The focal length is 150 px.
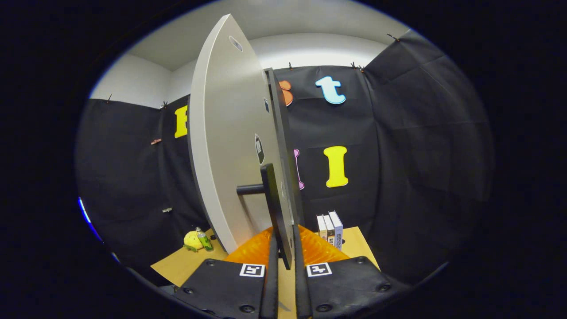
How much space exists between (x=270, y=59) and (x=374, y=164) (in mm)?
1258

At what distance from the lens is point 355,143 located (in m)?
0.919

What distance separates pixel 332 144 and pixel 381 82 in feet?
2.179

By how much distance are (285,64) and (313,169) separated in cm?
97.9

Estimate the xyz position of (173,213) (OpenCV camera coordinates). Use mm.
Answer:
(-959, 469, 878)

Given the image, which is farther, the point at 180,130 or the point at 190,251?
the point at 180,130

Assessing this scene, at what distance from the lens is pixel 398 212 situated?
74.7cm

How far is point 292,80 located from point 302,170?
29.33 inches

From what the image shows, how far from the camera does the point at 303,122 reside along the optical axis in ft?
3.007

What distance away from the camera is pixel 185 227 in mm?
902

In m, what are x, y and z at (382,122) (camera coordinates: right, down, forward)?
(0.674, -0.344, 0.826)

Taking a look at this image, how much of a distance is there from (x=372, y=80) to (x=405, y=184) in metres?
0.897

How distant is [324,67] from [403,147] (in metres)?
0.883

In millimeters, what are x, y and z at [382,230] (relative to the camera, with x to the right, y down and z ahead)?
(771, 607, 877)

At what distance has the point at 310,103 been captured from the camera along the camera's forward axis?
898 mm

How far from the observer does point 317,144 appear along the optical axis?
931mm

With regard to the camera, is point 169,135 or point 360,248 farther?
point 169,135

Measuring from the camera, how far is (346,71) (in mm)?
850

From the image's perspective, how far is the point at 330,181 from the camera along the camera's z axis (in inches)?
37.66

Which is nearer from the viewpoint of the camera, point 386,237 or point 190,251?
point 190,251

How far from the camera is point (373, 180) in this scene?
943mm
